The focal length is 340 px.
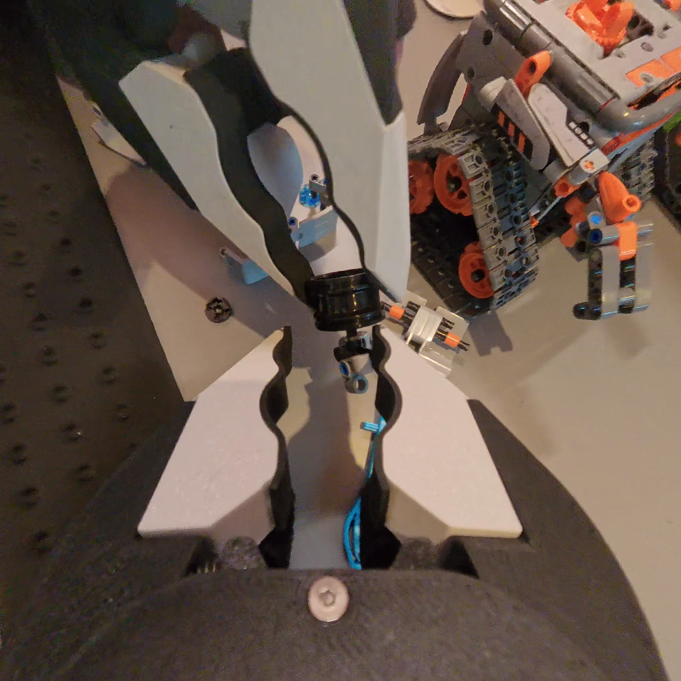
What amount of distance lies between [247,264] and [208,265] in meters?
0.04

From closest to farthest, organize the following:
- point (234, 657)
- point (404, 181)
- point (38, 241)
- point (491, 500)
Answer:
point (234, 657), point (491, 500), point (404, 181), point (38, 241)

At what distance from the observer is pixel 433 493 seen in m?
0.07

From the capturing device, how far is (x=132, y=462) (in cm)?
7.1

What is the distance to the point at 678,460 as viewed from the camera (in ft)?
0.72

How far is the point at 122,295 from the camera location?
0.20m

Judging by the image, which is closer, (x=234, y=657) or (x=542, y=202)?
(x=234, y=657)

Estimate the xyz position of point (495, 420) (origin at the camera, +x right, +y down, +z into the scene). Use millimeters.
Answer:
(39, 21, 87)

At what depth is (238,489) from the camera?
6.7cm

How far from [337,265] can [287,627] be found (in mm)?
217

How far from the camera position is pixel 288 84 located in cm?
9.2

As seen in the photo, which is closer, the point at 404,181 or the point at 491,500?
the point at 491,500

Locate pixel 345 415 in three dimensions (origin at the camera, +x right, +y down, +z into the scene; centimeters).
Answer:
(0.3, 4.6, 20.3)

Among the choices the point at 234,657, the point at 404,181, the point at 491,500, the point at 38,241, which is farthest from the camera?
the point at 38,241

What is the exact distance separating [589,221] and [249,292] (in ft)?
0.60

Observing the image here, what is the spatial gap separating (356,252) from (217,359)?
0.12 m

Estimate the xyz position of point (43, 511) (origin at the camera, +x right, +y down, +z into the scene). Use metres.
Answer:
(-0.137, 0.079, 0.149)

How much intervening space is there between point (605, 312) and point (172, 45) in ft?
0.62

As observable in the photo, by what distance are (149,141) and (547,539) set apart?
0.15 m

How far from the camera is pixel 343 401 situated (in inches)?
8.13

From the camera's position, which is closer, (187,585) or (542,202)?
(187,585)

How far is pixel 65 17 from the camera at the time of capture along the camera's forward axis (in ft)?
0.32

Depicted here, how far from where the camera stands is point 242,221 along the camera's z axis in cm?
12.5
